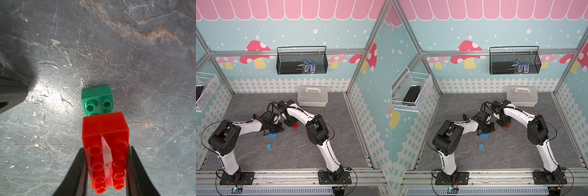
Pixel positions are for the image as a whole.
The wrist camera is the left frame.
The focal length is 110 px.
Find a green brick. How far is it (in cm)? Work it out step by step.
Pixel: (96, 95)
Opposite edges: (81, 103), (113, 98)
Span in the image = sqrt((113 - 81)**2 + (103 - 98)**2) = 32 px
True span ~ 3.2 cm
Distance from the camera = focal length * true span / span in the image = 110 * 3.2 / 32 = 11.0 cm
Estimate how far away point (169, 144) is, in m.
0.196
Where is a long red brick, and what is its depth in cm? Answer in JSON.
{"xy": [105, 129], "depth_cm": 7.5}
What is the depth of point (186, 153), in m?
0.220
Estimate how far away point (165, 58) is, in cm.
11.9
